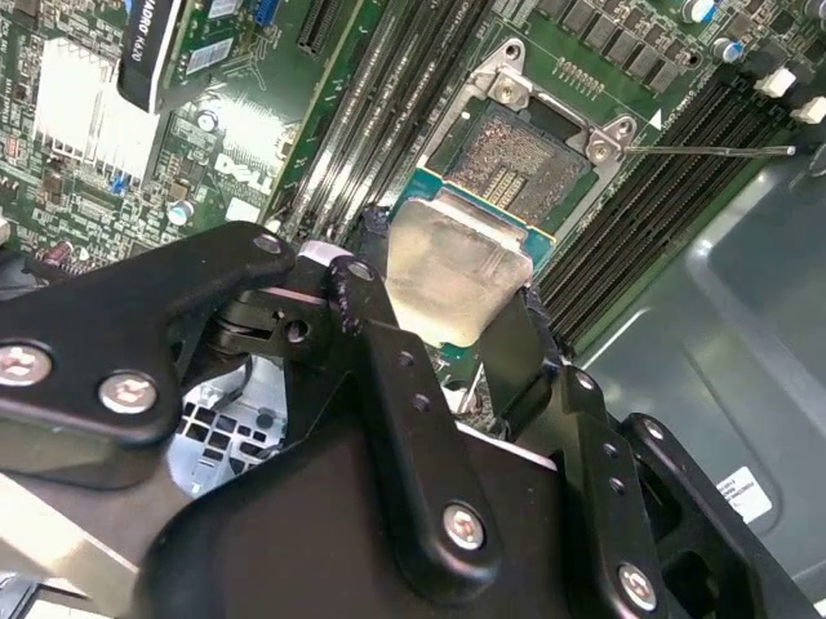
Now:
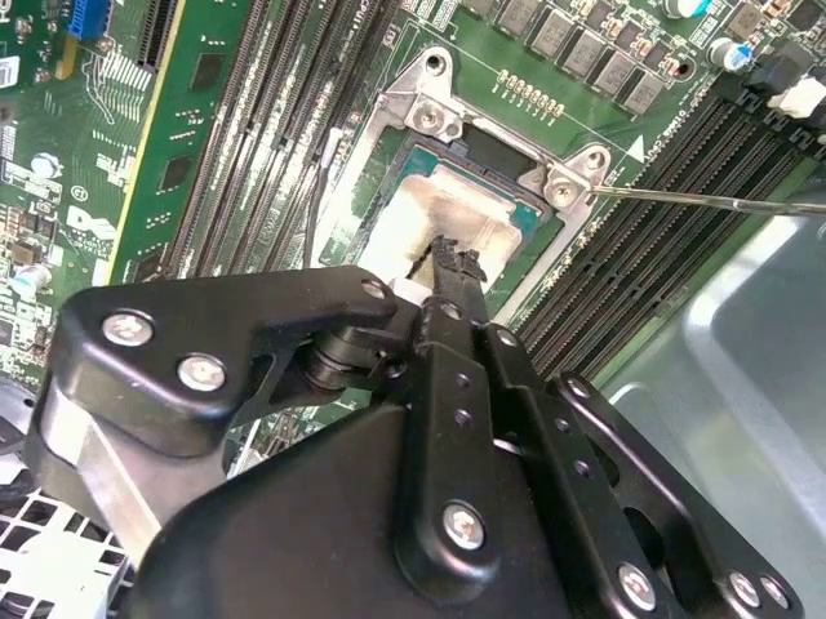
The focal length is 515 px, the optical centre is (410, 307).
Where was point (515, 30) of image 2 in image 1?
[573, 28]
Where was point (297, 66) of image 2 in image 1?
[410, 50]
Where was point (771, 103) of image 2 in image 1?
[755, 86]
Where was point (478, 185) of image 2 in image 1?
[536, 144]
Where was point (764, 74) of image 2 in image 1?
[751, 64]
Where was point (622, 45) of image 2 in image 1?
[650, 41]
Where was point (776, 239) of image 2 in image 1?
[758, 192]
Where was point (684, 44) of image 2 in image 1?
[694, 41]
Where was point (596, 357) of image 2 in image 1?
[617, 286]
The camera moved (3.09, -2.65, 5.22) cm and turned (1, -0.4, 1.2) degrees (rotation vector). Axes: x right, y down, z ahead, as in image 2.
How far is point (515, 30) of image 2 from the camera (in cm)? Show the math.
Same point in image 1: (573, 28)
Lens distortion: small
With the camera's turn undone = (573, 28) rotated by (-1, 0.4, -1.2) degrees = (570, 36)
Parallax in x = 570 - 515 = 55 px
Pixels from centre = 570 - 410 = 160 px
Depth = (focal length * move right - pixels from centre * move ahead) / parallax = (515 * 3.09 - 160 * 5.22) / 55 = (1591.35 - 835.2) / 55 = 756.15 / 55 = 13.7 cm
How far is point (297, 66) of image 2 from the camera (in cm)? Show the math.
Same point in image 1: (410, 50)
Lens distortion: small
With the camera's turn undone = (410, 50) rotated by (-1, 0.4, -1.2) degrees = (408, 61)
Parallax in x = 408 - 297 = 111 px
Pixels from centre = 408 - 410 = -2 px
Depth = (focal length * move right - pixels from centre * move ahead) / parallax = (515 * 3.09 - (-2) * 5.22) / 111 = (1591.35 - (-10.44)) / 111 = 1601.79 / 111 = 14.4 cm
